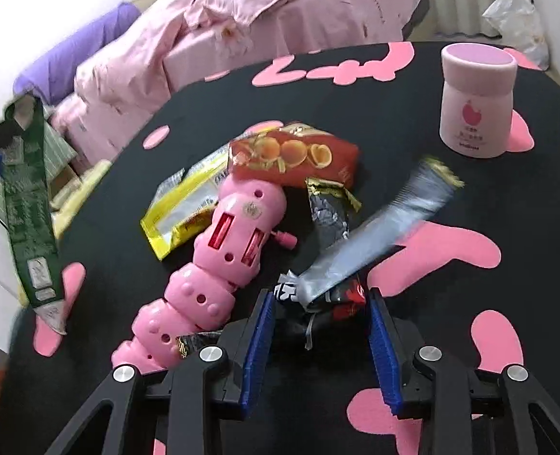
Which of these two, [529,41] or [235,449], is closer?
[235,449]

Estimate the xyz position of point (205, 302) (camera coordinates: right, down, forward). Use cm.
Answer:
(-3.4, 3.4, 13.0)

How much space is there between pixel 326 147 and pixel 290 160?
0.083 ft

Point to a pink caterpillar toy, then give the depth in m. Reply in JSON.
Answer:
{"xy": [222, 257], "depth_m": 0.137}

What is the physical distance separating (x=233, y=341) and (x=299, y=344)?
42 mm

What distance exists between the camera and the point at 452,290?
116 millimetres

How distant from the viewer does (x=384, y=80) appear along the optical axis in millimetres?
259

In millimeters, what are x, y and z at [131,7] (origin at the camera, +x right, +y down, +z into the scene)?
(-1271, -1725, 1686)

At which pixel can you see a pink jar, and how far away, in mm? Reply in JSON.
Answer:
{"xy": [477, 102], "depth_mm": 135}

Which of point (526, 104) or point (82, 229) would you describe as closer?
point (526, 104)

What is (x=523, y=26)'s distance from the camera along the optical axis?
86.6cm

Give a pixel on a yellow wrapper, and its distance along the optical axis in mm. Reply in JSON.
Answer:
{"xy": [183, 208], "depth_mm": 189}

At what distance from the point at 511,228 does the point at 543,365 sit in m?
0.07

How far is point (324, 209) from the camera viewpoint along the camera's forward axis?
141mm

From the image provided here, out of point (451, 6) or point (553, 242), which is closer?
point (553, 242)

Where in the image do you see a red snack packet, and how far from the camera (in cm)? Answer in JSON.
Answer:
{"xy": [294, 155], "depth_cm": 16.4}

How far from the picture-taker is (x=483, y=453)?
6.7cm

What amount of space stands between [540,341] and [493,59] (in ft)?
0.50

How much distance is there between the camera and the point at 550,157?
0.14 m

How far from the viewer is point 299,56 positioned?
0.38m

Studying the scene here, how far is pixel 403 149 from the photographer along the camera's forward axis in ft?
0.61
